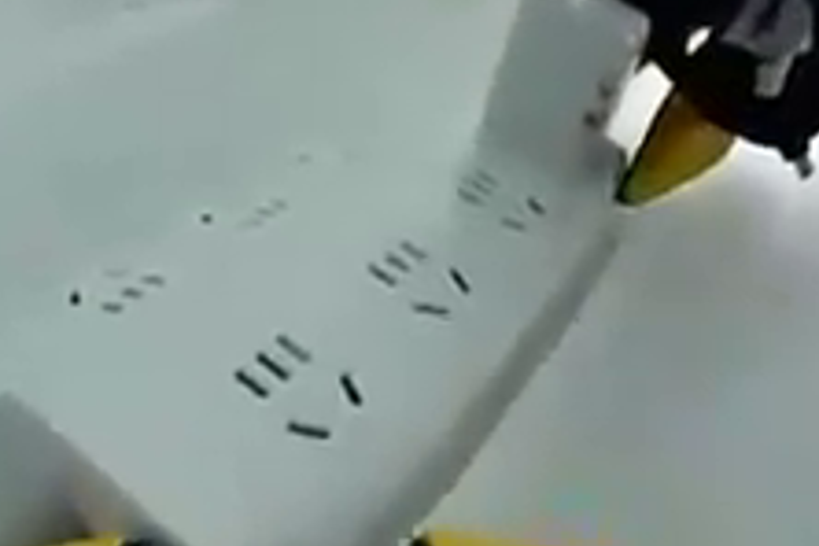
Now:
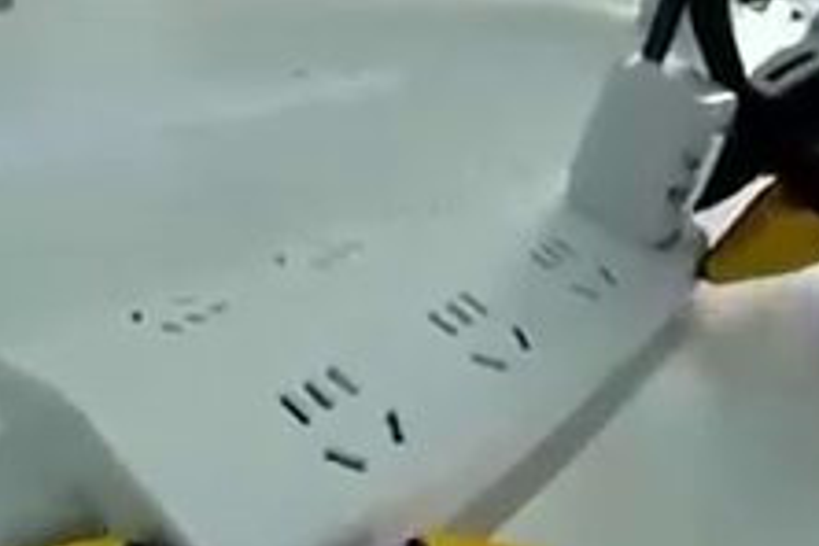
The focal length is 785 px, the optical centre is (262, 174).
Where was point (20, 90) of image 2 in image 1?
out of view
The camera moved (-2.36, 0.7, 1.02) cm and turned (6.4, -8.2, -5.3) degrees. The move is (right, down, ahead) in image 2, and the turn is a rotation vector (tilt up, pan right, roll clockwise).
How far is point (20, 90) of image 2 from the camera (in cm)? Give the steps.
Match in image 1: out of view, so can't triangulate
Depth ≈ 49.2 cm
